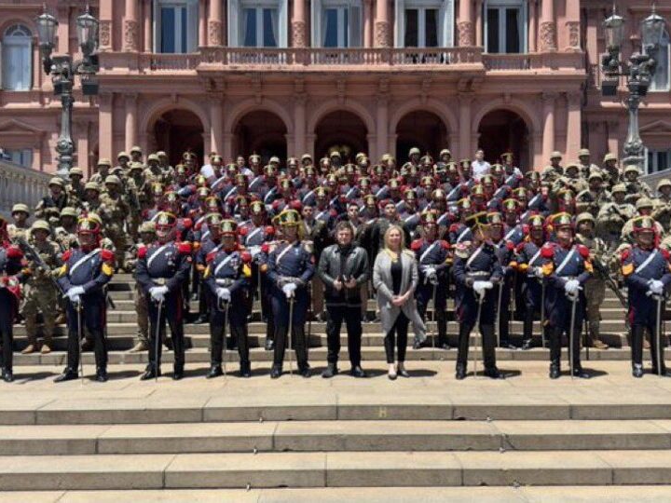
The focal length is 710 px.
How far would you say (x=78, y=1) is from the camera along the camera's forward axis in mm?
31951

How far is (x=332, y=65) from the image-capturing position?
27.6m

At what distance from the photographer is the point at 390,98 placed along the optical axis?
28.1 metres

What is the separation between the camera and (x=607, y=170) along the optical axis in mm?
16193

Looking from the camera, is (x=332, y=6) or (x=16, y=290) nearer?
(x=16, y=290)

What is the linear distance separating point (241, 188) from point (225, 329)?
562 cm

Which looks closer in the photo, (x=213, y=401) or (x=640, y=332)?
(x=213, y=401)

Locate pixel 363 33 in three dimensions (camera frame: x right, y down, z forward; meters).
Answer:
(1.16, -8.86, 28.97)

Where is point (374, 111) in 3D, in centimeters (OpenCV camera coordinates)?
(154, -557, 2822)

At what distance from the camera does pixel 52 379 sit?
965 centimetres

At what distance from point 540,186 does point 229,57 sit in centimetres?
1556

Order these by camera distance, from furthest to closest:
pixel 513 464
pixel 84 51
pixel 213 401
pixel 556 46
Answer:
pixel 556 46, pixel 84 51, pixel 213 401, pixel 513 464

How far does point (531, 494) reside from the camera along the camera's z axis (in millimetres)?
6362

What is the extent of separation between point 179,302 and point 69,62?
1018 cm

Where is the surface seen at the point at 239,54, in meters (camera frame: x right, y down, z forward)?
(-3.70, -7.65, 27.66)

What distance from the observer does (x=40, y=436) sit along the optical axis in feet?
23.7

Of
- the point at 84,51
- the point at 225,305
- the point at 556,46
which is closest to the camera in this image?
the point at 225,305

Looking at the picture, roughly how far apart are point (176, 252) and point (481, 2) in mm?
23616

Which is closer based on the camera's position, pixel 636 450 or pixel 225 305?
pixel 636 450

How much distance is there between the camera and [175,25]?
2960cm

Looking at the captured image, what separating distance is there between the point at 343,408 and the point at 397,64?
72.3 feet

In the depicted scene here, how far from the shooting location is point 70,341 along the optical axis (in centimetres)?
961

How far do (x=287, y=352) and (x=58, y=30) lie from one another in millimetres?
26552
